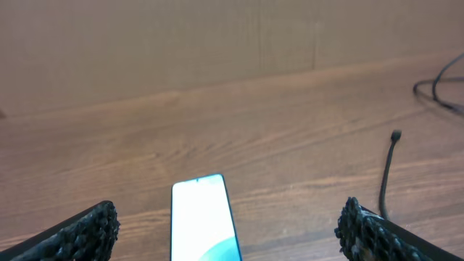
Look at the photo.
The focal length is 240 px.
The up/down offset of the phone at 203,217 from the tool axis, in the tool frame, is 148 mm down.
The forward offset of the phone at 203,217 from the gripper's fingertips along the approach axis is 140 mm.
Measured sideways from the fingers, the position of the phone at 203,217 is 35 mm to the left.
